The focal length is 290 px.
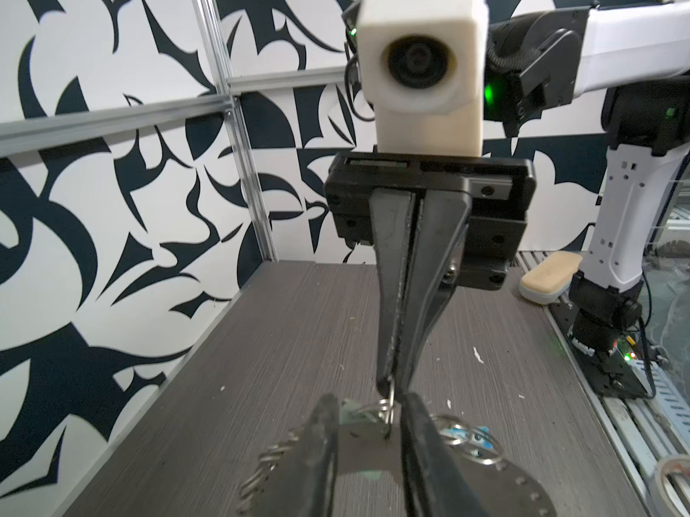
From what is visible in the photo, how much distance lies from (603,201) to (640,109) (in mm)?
118

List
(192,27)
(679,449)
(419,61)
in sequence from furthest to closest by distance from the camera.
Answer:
(192,27), (679,449), (419,61)

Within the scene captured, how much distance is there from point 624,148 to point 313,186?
641 mm

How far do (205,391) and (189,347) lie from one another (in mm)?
152

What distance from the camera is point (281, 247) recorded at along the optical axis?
0.920 metres

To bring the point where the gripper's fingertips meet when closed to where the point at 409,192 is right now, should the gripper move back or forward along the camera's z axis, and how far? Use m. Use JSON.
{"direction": "forward", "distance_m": 0.036}

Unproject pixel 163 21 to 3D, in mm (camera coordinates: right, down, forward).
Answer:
(-341, -419, 559)

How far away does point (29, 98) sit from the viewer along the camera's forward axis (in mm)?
390

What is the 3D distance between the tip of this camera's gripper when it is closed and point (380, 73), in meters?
0.107

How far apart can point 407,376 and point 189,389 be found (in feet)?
1.825

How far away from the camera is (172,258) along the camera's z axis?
0.613 metres

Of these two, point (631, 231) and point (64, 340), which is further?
point (64, 340)

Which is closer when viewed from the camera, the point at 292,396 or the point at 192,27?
the point at 292,396

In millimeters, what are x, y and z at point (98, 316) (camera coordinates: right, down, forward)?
(-379, 83, 484)

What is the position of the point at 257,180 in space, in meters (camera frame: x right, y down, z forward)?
(-0.240, -0.207, 0.828)

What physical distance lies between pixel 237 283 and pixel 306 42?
0.578 meters

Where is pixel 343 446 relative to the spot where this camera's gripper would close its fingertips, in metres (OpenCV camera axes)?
(-0.007, 0.017, 0.013)

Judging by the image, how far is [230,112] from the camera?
72.7 centimetres

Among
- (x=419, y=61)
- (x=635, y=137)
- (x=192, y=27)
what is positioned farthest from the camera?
(x=192, y=27)

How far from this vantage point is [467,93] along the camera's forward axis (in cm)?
9.4

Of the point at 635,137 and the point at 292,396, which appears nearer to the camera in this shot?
the point at 635,137

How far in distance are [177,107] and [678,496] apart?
92.3 centimetres

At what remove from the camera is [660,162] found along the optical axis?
0.993ft

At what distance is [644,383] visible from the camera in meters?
0.421

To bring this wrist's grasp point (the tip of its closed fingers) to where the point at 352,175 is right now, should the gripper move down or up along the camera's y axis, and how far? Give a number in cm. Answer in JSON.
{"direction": "up", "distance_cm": 8.7}

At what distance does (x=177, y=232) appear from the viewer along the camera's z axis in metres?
0.622

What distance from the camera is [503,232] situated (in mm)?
145
